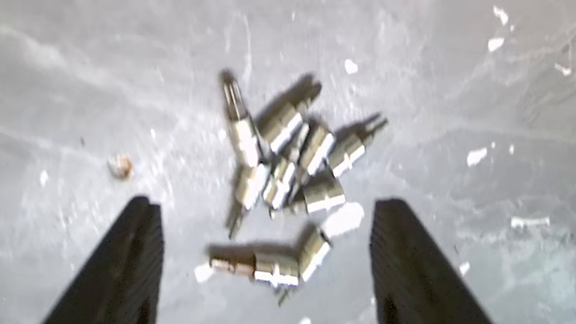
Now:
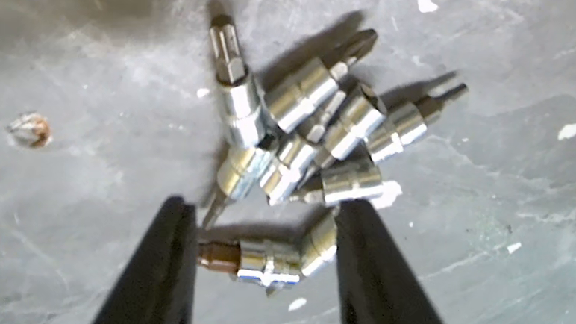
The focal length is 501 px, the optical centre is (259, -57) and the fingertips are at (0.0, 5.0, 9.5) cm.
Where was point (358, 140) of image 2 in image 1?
[323, 160]
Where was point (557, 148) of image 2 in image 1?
[470, 172]
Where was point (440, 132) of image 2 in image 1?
[380, 160]
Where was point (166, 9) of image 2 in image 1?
[197, 78]
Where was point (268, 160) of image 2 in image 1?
[266, 175]
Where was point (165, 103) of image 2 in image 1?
[198, 143]
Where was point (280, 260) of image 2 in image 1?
[284, 266]
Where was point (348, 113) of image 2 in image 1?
[313, 140]
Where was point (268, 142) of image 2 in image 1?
[264, 162]
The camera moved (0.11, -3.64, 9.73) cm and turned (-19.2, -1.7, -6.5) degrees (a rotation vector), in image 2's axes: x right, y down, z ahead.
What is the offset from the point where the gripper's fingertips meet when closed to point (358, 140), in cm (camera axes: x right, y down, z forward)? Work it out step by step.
Same point in image 1: (323, 160)
Lens distortion: small
Corrected for the turn = (323, 160) rotated by (19.2, 1.7, 6.5) degrees = (318, -13)
Disparity in y = -13 - 140 = -153 px
Pixels from centre = -13 - (-57) = 44 px
Depth = (focal length × move down - pixels from centre × move ahead) / disparity = (501 × (-3.64) - 44 × 9.73) / (-153) = (-1823.64 - 428.12) / (-153) = -2251.76 / (-153) = 14.7 cm
Right of the camera ≈ 2.9 cm
Down from the camera ≈ 5.4 cm
Offset = (right, down, depth) - fingertips = (2.9, 5.4, 14.7) - (0.0, 5.0, 9.5) = (2.9, 0.4, 5.2) cm
If I closed now, would that point be between the fingertips? no
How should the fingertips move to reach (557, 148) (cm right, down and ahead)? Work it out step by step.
Same point in image 1: (470, 172)
Lens distortion: small
Corrected for the turn = (470, 172) rotated by (19.2, 1.7, 6.5) degrees = (451, 12)
Disparity in y = 12 - 148 = -136 px
Pixels from centre = 12 - (-57) = 69 px
Depth = (focal length × move down - pixels from centre × move ahead) / disparity = (501 × (-3.64) - 69 × 9.73) / (-136) = (-1823.64 - 671.37) / (-136) = -2495.01 / (-136) = 18.3 cm
Right of the camera ≈ 10.9 cm
Down from the camera ≈ 7.0 cm
Offset = (right, down, depth) - fingertips = (10.9, 7.0, 18.3) - (0.0, 5.0, 9.5) = (10.9, 2.0, 8.8) cm
If I closed now, would that point be between the fingertips? no
